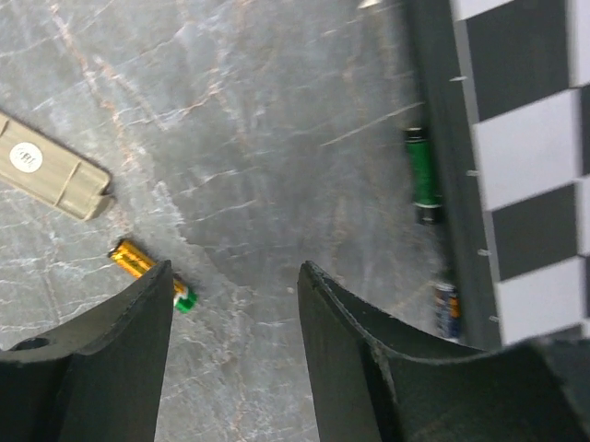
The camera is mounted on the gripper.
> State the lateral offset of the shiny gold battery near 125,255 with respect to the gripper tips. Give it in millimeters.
Probably 45 millimeters left.
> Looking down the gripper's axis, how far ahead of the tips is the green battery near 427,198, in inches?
1 inch from the fingertips.
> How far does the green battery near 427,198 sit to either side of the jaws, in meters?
0.08 meters right, more or less.
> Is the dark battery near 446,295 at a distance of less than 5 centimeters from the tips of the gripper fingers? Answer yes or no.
No
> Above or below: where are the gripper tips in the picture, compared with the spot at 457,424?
The gripper tips appear above the spot at 457,424 in the picture.
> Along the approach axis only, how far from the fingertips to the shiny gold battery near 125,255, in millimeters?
12 millimeters or so.
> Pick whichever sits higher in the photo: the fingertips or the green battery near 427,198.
The green battery near 427,198 is higher in the photo.
